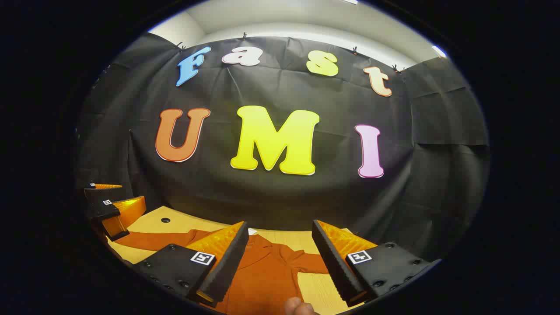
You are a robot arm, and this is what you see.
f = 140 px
Question: Where along the depth axis is the surface at (299, 138), counting from the camera? Measure in m.
Answer: 0.602 m

Question: Can you tell me which is farther away, the surface at (356, 109) or the bench located at (192, 223)?
Answer: the surface at (356, 109)

Question: In three-dimensional space, how far apart are the bench located at (192, 223) and the surface at (186, 106)? Measure in m.
Answer: 0.666 m

Question: is the camera less than 1 m away from the surface at (186, 106)
Reply YES or NO.
Answer: YES

